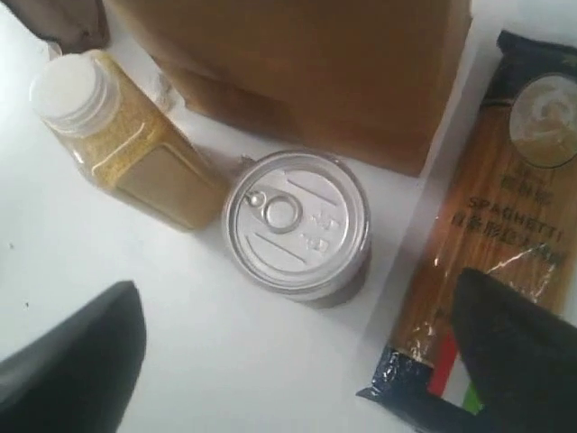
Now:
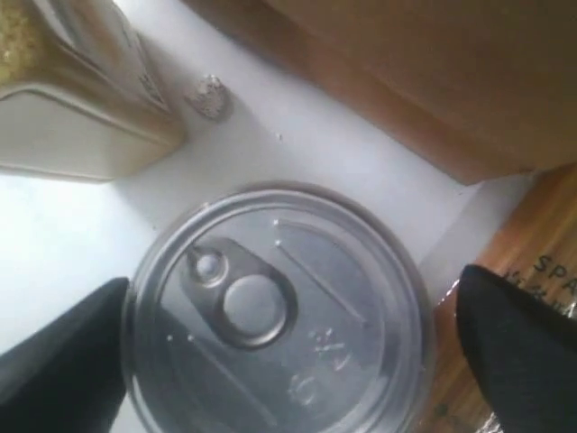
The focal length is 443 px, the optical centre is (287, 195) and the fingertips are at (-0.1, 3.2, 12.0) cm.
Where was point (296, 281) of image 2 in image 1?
[299, 195]
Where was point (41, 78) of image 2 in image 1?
[168, 140]
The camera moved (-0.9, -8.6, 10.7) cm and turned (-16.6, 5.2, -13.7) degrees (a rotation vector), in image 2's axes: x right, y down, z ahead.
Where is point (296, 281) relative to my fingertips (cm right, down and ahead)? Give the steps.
In image 1: (299, 195)
Lens distortion: small
With the camera's turn undone = (299, 195) rotated by (16.6, -5.2, 13.7) degrees = (274, 62)
Parallax in y = 62 - 281 = -219 px
Pixels from centre = 62 - 195 = -133 px
Depth = (focal length * move down - pixels from centre * move ahead) / parallax = (443 * (-8.6) - (-133) * 10.7) / (-219) = (-3809.8 - (-1423.1)) / (-219) = -2386.7 / (-219) = 10.9 cm
Right of the camera = (x - centre x) * depth / focal length = (296 - 287) * 10.9 / 443 = 0.2 cm
Down from the camera = (y - centre y) * depth / focal length = (281 - 195) * 10.9 / 443 = 2.1 cm
From the fingertips = (right, down, depth) - fingertips = (0.2, 2.1, 10.9) - (-0.1, 3.2, 12.0) = (0.3, -1.1, -1.1) cm
Between the fingers? maybe
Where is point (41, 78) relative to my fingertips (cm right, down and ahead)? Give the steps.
In image 1: (168, 140)
Lens distortion: small
With the camera's turn undone = (168, 140) rotated by (16.6, -5.2, 13.7) degrees = (145, -39)
Parallax in y = -39 - 78 = -117 px
Pixels from centre = -39 - 195 = -234 px
Depth = (focal length * move down - pixels from centre * move ahead) / parallax = (443 * (-8.6) - (-234) * 10.7) / (-117) = (-3809.8 - (-2503.8)) / (-117) = -1306 / (-117) = 11.2 cm
Right of the camera = (x - centre x) * depth / focal length = (41 - 287) * 11.2 / 443 = -6.2 cm
Down from the camera = (y - centre y) * depth / focal length = (78 - 195) * 11.2 / 443 = -3.0 cm
From the fingertips = (right, down, depth) - fingertips = (-6.2, -3.0, 11.2) - (-0.1, 3.2, 12.0) = (-6.1, -6.2, -0.8) cm
Between the fingers? no
